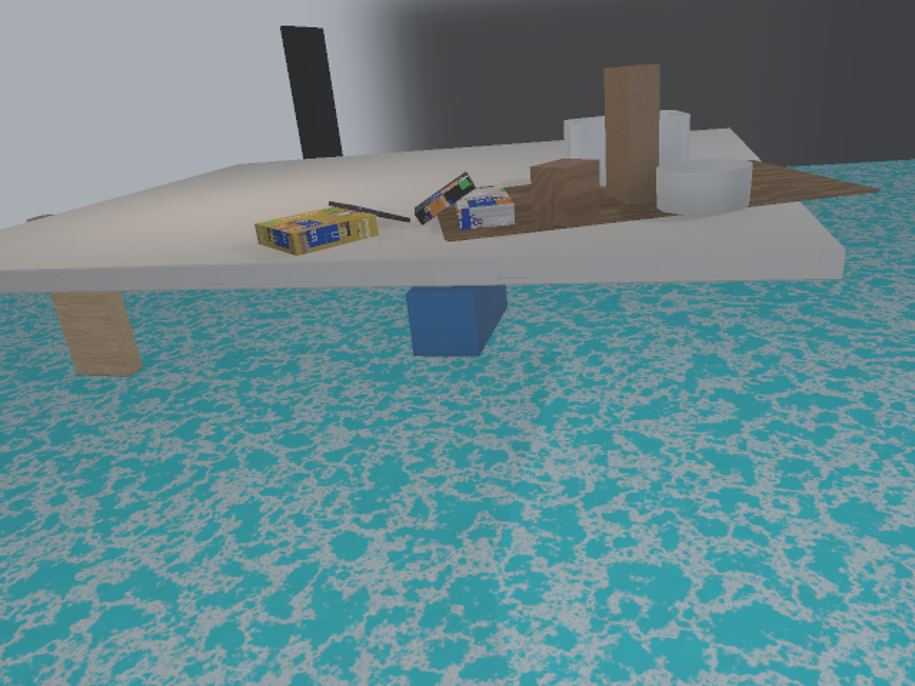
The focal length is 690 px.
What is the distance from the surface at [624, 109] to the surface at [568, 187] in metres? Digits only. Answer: 0.140
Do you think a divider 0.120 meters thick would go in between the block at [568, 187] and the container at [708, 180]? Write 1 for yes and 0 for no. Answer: 0
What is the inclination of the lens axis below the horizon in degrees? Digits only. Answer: 22
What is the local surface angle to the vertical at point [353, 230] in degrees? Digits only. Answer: 0
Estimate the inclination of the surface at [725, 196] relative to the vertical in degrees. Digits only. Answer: 2
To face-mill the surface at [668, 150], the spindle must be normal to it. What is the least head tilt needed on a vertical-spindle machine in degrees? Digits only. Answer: 90
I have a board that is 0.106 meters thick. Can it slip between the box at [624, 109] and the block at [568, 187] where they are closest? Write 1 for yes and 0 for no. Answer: 0
